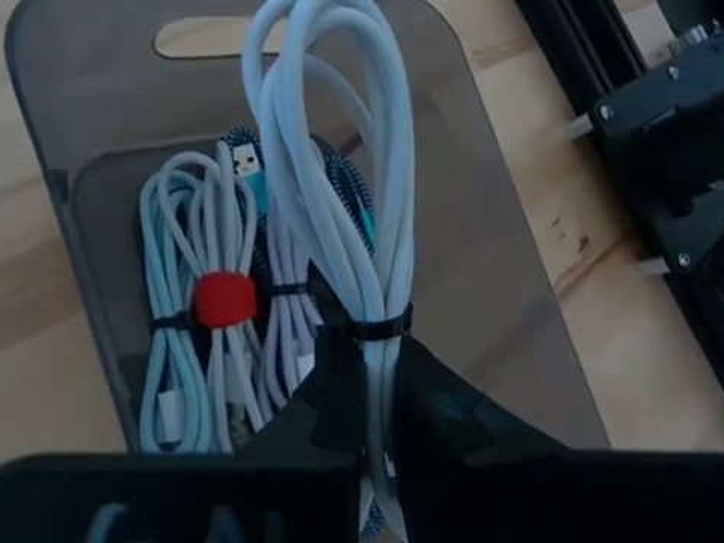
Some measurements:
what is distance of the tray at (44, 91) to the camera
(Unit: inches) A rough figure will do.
Approximately 7 inches.

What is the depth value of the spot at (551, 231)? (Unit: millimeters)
Approximately 312 millimeters.

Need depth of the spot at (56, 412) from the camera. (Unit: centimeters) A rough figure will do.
Approximately 16 centimeters.

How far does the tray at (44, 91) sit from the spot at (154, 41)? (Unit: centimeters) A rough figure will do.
Approximately 5 centimeters.

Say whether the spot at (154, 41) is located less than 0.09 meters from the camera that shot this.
Nope.

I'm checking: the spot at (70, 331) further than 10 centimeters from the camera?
Yep.

